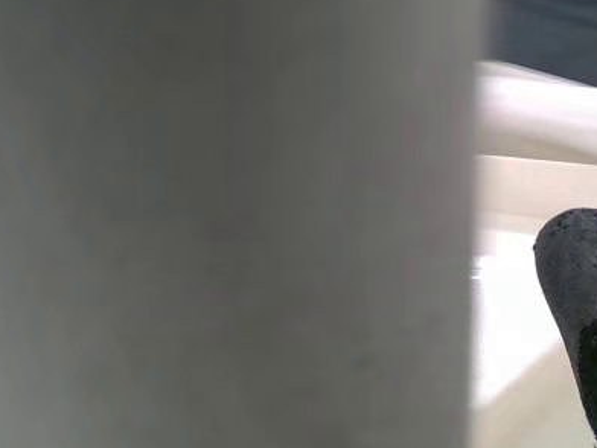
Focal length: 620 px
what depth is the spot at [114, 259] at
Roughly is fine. 0.09 m
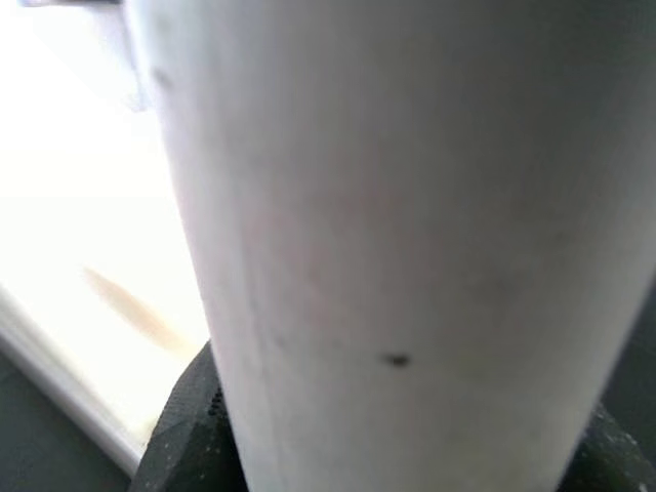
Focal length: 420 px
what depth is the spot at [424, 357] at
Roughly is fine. 0.05 m
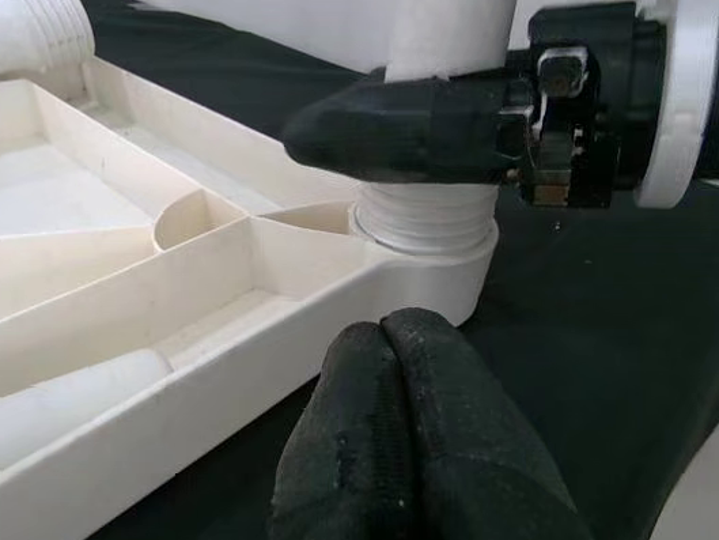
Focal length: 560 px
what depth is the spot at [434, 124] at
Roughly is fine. 0.15 m
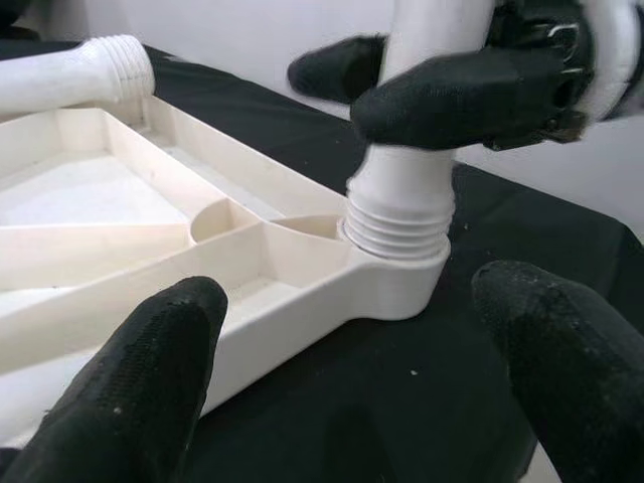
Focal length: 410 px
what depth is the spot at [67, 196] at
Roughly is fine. 0.30 m
